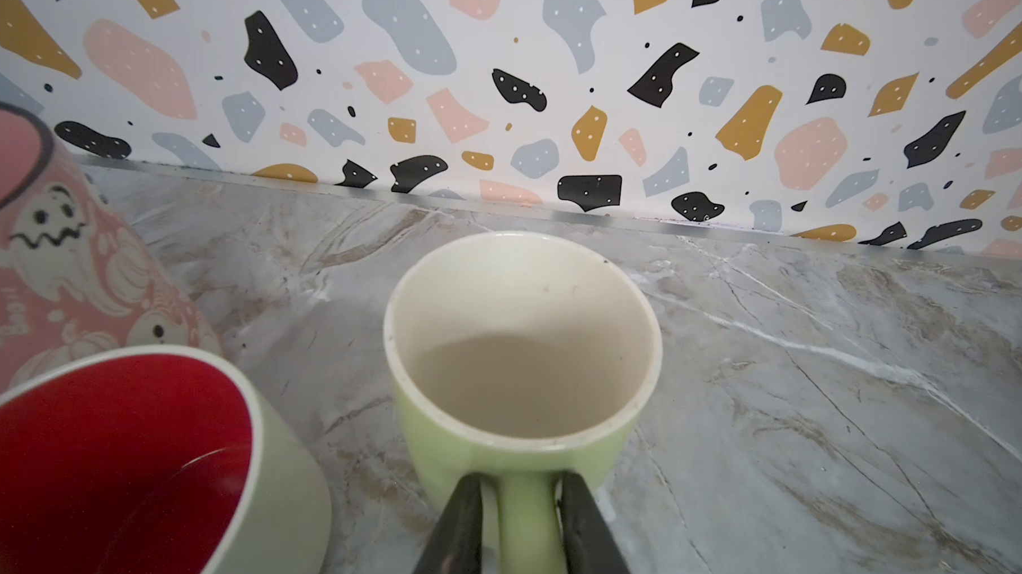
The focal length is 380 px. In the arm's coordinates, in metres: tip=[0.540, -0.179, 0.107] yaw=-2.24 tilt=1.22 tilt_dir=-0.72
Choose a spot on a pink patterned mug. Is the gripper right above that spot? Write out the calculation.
Pink patterned mug: at (83, 292)
Going straight down, the gripper lands at: (526, 494)
Offset right in the image ≈ -0.142 m
Offset up in the image ≈ 0.051 m
Image right, in the arm's axes = (cos(yaw), sin(yaw)) = (cos(-2.24), sin(-2.24)) = (-0.620, -0.784)
Image up, in the arm's axes = (-sin(yaw), cos(yaw)) = (0.784, -0.620)
Move = offset right × image right + offset up × image up = -0.142 × (-0.620, -0.784) + 0.051 × (0.784, -0.620) = (0.128, 0.080) m
Target = tip + move = (0.540, -0.179) + (0.128, 0.080) = (0.668, -0.099) m
Length of the move = √(0.128² + 0.080²) = 0.151 m
Lined up (within 0.02 m)? 0.151 ≥ 0.02, so no
